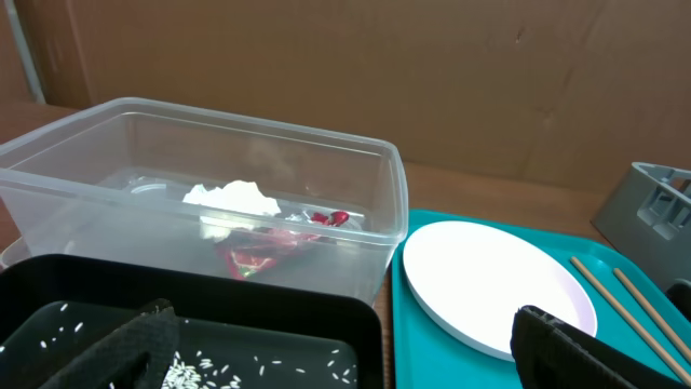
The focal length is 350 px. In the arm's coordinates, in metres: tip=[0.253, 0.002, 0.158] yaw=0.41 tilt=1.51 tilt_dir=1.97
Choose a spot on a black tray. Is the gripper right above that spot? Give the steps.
Black tray: pixel (255, 324)
Spot straight below the gripper: below the picture
Gap right in the picture ≈ -0.046 m
Gap up in the picture ≈ 0.123 m
Picture right, in the arm's axes = (cos(yaw), sin(yaw)) = (cos(0.41), sin(0.41)) = (0.917, 0.399)
Picture up, in the arm's axes = (-sin(yaw), cos(yaw)) = (-0.399, 0.917)
Move = gap right · picture right + gap up · picture up = -0.046 · (0.917, 0.399) + 0.123 · (-0.399, 0.917) = (-0.091, 0.094) m
New position = tip + move = (0.253, 0.002) + (-0.091, 0.094) = (0.162, 0.096) m
Distance to move = √((-0.091)² + 0.094²) = 0.131 m
Lined up (within 0.02 m)? 0.131 ≥ 0.02, so no
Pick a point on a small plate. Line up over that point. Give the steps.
Small plate: pixel (481, 273)
Spot straight below the gripper: below the picture
Gap right in the picture ≈ 0.173 m
Gap up in the picture ≈ 0.219 m
Picture right, in the arm's axes = (cos(yaw), sin(yaw)) = (cos(0.41), sin(0.41)) = (0.917, 0.399)
Picture up, in the arm's axes = (-sin(yaw), cos(yaw)) = (-0.399, 0.917)
Move = gap right · picture right + gap up · picture up = 0.173 · (0.917, 0.399) + 0.219 · (-0.399, 0.917) = (0.071, 0.270) m
New position = tip + move = (0.253, 0.002) + (0.071, 0.270) = (0.324, 0.272) m
Distance to move = √(0.071² + 0.270²) = 0.279 m
Lined up before moving (within 0.02 m)? 0.279 ≥ 0.02, so no
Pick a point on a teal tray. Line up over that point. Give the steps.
Teal tray: pixel (439, 363)
Spot straight below the gripper: below the picture
Gap right in the picture ≈ 0.103 m
Gap up in the picture ≈ 0.110 m
Picture right, in the arm's axes = (cos(yaw), sin(yaw)) = (cos(0.41), sin(0.41)) = (0.917, 0.399)
Picture up, in the arm's axes = (-sin(yaw), cos(yaw)) = (-0.399, 0.917)
Move = gap right · picture right + gap up · picture up = 0.103 · (0.917, 0.399) + 0.110 · (-0.399, 0.917) = (0.051, 0.142) m
New position = tip + move = (0.253, 0.002) + (0.051, 0.142) = (0.304, 0.144) m
Distance to move = √(0.051² + 0.142²) = 0.151 m
Lined up before moving (within 0.02 m)? 0.151 ≥ 0.02, so no
